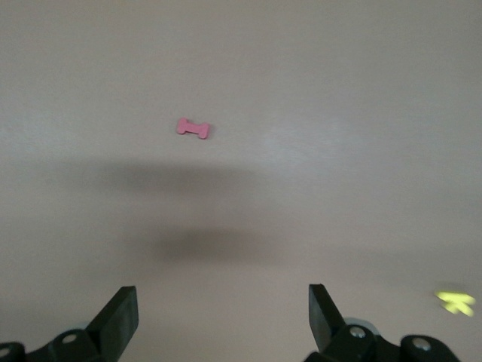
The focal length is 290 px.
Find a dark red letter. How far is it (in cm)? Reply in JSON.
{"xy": [193, 128], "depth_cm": 29.0}
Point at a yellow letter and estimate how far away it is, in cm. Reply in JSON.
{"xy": [453, 302], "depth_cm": 29.9}
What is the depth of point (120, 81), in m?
0.293
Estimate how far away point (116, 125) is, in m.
0.296
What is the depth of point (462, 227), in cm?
29.8
